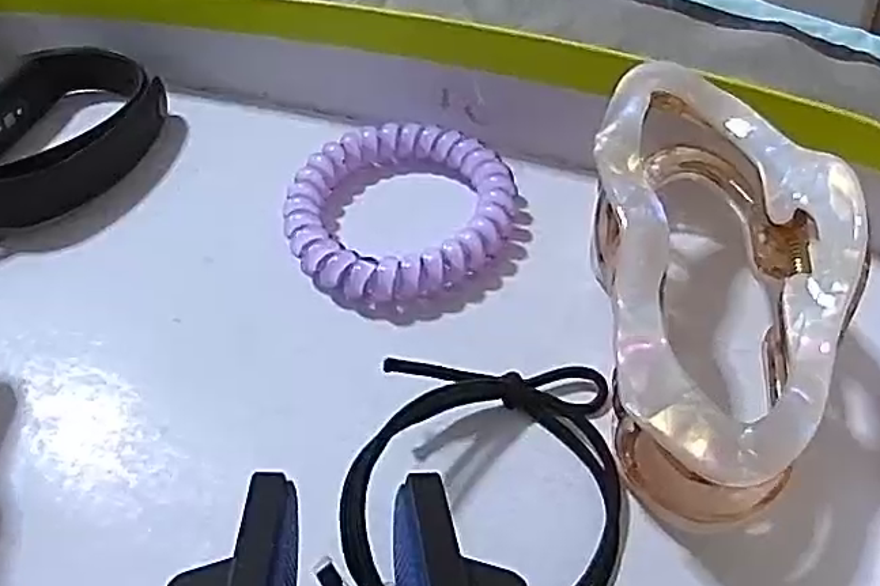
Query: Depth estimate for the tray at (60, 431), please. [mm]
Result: approx. 162 millimeters
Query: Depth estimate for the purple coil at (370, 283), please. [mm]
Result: approx. 171 millimeters
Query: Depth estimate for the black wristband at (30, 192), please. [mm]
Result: approx. 192 millimeters
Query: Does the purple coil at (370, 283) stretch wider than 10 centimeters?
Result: no
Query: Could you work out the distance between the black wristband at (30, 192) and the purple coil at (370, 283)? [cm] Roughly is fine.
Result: approx. 9 centimeters
